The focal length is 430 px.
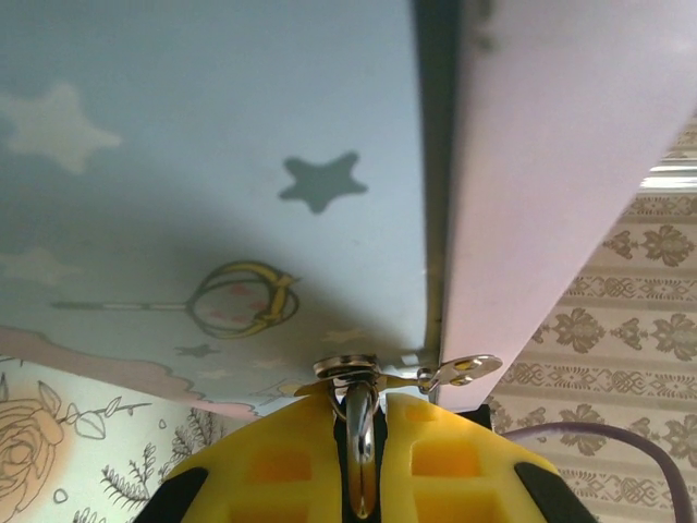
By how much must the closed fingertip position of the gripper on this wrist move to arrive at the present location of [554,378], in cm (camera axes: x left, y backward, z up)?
(-29.9, -53.1, -13.8)

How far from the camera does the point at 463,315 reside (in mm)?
65

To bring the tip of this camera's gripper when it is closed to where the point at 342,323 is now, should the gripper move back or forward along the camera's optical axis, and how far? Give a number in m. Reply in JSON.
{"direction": "back", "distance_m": 0.029}

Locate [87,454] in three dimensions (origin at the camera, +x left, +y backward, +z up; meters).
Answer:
(0.069, -0.109, -0.050)

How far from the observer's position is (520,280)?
0.188 ft

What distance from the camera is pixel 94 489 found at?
0.365ft

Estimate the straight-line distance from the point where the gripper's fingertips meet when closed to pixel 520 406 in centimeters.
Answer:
60.8

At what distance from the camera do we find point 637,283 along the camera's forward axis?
0.646 metres

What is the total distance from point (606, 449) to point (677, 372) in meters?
0.153

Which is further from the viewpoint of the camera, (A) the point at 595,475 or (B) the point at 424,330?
(A) the point at 595,475

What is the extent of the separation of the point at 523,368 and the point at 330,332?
0.644 meters

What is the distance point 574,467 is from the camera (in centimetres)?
58.4

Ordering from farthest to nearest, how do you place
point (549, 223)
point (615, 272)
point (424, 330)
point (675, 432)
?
point (615, 272)
point (675, 432)
point (424, 330)
point (549, 223)

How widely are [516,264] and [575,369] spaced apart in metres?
0.668

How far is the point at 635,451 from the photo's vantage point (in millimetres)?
577

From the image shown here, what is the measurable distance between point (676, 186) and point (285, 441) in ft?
2.684

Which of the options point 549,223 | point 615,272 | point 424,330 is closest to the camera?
point 549,223

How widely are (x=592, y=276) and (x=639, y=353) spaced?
129 mm

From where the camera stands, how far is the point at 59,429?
0.100 meters

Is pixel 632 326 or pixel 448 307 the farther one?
pixel 632 326

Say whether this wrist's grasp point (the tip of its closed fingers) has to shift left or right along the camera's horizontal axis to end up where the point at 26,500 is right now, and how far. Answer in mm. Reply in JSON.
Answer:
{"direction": "left", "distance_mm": 74}

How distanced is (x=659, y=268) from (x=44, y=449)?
30.52 inches

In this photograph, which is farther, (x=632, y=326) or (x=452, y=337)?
(x=632, y=326)

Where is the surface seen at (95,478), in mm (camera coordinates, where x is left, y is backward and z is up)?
(68, -112, -58)

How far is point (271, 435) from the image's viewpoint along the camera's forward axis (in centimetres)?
7.4

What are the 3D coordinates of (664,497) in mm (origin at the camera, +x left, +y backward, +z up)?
(-413, -556, -311)

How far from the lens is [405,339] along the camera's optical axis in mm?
72
